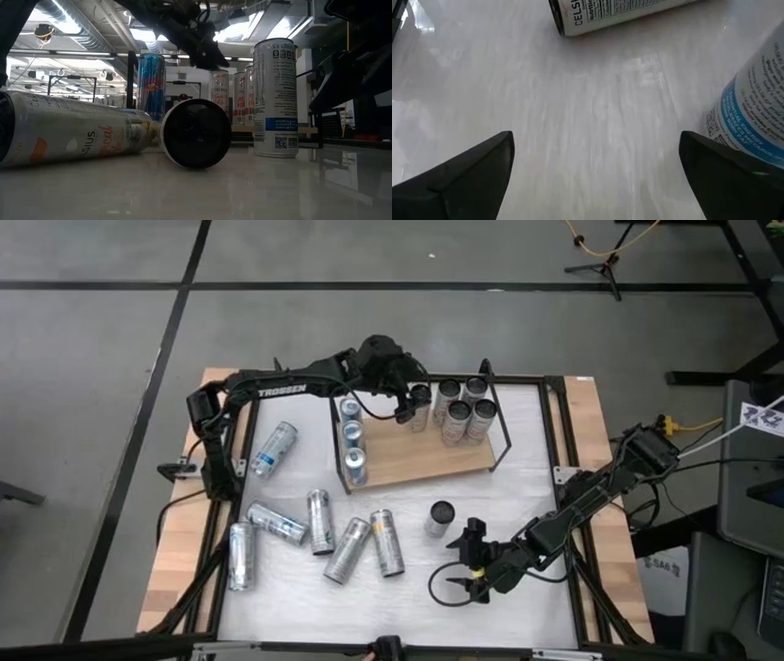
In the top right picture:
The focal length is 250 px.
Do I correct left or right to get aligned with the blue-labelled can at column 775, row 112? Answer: Right for the blue-labelled can at column 775, row 112.
